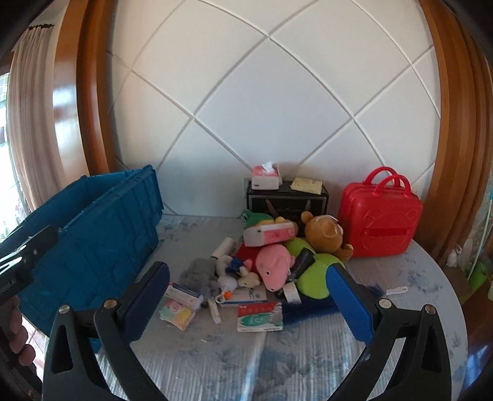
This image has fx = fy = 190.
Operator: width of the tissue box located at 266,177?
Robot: 92 millimetres
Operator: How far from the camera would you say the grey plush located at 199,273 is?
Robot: 449 millimetres
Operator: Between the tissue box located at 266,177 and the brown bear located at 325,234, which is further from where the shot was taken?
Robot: the tissue box
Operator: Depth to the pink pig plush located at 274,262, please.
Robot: 426 millimetres
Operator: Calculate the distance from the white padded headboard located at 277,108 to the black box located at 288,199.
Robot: 315 millimetres
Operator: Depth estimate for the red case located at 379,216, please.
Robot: 442 millimetres
